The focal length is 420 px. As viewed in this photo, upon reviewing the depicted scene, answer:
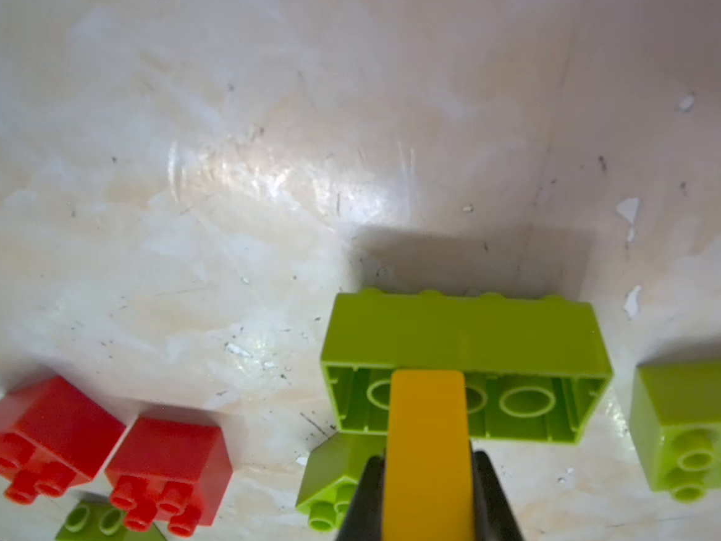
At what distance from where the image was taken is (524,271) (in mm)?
103

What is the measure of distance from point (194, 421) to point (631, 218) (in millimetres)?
160

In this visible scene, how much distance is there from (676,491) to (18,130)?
18.9 cm

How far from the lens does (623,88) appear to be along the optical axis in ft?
0.241

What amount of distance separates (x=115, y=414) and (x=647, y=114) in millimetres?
194

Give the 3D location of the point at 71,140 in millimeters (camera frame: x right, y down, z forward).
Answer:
(-66, -29, 106)

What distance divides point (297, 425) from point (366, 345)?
0.078 metres

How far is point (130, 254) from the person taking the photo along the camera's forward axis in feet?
0.408

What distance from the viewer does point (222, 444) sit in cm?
17.1

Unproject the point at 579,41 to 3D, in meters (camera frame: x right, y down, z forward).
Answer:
(0.041, -0.040, 0.070)

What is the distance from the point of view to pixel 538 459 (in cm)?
15.0

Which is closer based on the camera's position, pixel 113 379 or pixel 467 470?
pixel 467 470

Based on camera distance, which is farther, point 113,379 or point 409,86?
point 113,379

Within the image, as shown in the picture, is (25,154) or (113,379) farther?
(113,379)

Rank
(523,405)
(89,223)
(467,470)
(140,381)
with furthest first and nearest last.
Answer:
(140,381), (89,223), (523,405), (467,470)

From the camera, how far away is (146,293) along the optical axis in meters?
0.132

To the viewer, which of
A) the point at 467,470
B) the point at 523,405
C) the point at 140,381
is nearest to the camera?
the point at 467,470

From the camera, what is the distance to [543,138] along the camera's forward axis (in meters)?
0.082

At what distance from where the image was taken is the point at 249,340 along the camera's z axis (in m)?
0.137

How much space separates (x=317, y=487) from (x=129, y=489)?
62 millimetres

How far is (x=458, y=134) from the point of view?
8.6 cm

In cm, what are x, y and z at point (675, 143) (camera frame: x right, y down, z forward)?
(6.7, -2.5, 7.7)
